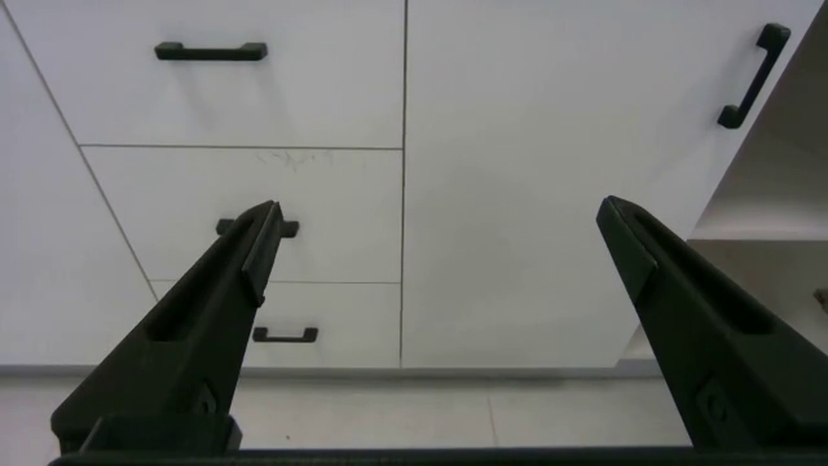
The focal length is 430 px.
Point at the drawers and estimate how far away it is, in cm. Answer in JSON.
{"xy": [246, 96], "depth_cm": 45.4}
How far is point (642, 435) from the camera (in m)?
0.78
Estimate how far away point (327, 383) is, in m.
0.83
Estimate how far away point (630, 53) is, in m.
0.43
